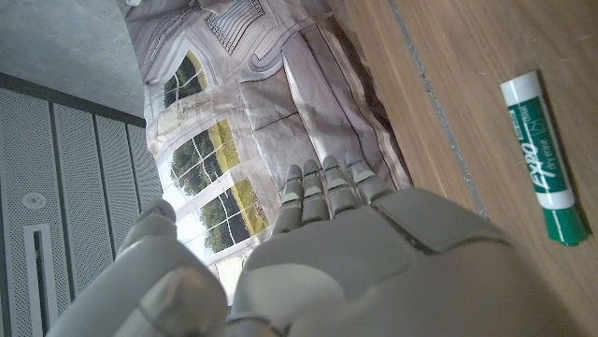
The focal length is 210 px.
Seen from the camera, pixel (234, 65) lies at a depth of 71.9 centimetres.
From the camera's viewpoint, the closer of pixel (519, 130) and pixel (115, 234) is pixel (519, 130).
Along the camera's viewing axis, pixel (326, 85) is 58.8 centimetres out.
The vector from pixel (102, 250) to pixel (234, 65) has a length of 120.3 centimetres.
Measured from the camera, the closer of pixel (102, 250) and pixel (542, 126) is pixel (542, 126).
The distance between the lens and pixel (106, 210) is 122.5 centimetres.
